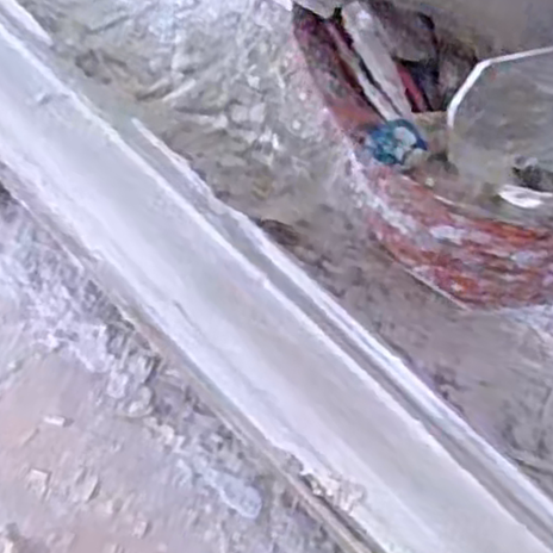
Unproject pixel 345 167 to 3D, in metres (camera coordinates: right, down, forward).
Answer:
(0.051, -0.081, 0.653)

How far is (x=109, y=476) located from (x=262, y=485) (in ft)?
0.301

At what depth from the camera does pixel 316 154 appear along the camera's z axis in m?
0.660

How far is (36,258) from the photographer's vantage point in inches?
24.81

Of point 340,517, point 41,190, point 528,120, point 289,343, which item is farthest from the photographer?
point 41,190

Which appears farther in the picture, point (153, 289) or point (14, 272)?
point (14, 272)

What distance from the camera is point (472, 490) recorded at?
47.2 centimetres

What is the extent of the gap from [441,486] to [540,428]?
10.9 cm

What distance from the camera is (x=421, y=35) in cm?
41.7

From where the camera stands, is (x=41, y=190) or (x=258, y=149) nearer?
(x=41, y=190)

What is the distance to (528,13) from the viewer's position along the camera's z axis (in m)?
0.420

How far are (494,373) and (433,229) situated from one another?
119mm

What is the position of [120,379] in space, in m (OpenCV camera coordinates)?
(-0.098, 0.065, 0.584)

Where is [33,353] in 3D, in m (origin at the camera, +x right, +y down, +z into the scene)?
(-0.155, 0.049, 0.597)

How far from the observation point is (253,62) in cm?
71.3

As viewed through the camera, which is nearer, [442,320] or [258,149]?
[442,320]

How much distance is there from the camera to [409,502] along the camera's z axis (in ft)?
1.548

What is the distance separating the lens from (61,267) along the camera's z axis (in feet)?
2.049

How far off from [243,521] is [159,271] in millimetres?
157

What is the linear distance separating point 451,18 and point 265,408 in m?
0.233

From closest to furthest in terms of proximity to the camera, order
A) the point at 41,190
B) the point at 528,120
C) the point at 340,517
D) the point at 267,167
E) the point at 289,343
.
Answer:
1. the point at 528,120
2. the point at 340,517
3. the point at 289,343
4. the point at 41,190
5. the point at 267,167

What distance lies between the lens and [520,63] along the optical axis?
0.413m

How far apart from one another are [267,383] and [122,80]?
0.288m
